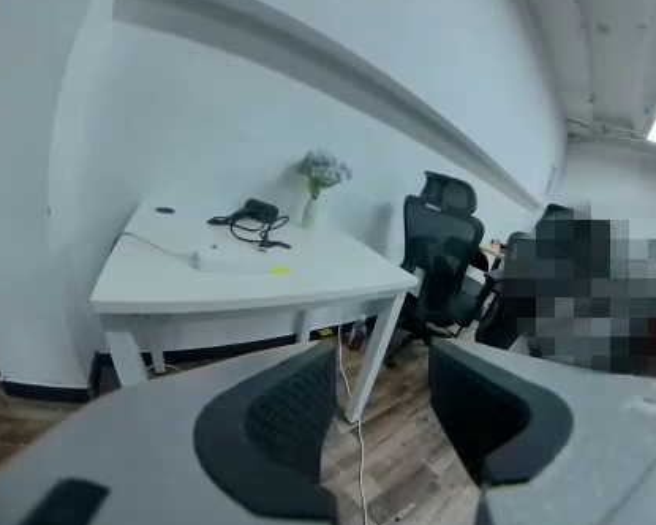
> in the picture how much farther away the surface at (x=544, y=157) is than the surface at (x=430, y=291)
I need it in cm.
about 96 cm
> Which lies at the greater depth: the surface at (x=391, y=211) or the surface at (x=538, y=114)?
the surface at (x=538, y=114)
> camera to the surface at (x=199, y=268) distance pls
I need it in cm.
about 53 cm
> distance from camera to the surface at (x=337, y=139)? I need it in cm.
about 105 cm
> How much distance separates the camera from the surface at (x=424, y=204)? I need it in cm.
about 117 cm
